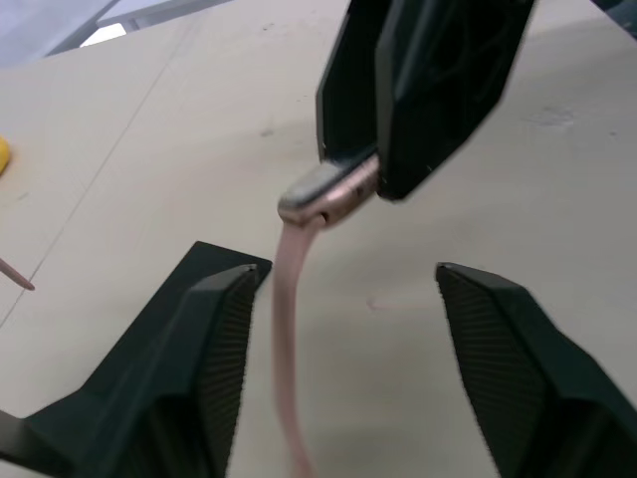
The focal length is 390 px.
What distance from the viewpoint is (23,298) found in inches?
9.54

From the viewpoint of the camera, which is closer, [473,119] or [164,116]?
[473,119]

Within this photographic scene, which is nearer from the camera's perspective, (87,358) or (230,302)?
(230,302)

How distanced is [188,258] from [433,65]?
0.576ft

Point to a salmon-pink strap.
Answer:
(289, 329)

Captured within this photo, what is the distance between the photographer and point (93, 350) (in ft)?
0.655

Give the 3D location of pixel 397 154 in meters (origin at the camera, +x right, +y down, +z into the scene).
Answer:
(0.017, -0.018, 0.082)

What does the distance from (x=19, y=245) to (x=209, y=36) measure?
13.39 inches

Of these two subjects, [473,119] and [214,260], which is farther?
[214,260]

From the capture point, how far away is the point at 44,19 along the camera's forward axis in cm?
87.7

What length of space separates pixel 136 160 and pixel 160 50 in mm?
261

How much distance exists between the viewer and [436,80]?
0.076m

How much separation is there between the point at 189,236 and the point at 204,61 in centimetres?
28.3

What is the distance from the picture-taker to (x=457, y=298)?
3.50 inches

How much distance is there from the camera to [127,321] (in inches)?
8.14

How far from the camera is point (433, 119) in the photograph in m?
0.081

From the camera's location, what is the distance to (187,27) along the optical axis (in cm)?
54.4

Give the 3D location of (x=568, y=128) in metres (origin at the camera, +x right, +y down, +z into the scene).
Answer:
(0.137, -0.060, 0.209)
